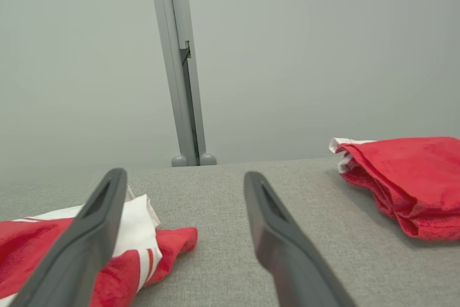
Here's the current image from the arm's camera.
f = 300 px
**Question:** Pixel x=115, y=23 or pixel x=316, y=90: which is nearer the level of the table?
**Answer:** Pixel x=316, y=90 is lower.

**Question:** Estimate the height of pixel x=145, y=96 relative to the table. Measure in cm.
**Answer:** Its height is 3.6 cm.

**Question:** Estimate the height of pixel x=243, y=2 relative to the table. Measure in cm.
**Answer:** It's 19.9 cm up.

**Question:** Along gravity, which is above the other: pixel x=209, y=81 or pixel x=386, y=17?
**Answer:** Pixel x=386, y=17 is higher.

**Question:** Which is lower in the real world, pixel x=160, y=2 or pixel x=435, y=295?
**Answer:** It's pixel x=435, y=295.

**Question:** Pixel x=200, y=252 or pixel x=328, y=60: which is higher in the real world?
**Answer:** It's pixel x=328, y=60.

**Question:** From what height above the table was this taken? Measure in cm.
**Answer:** The camera is at 18.9 cm.

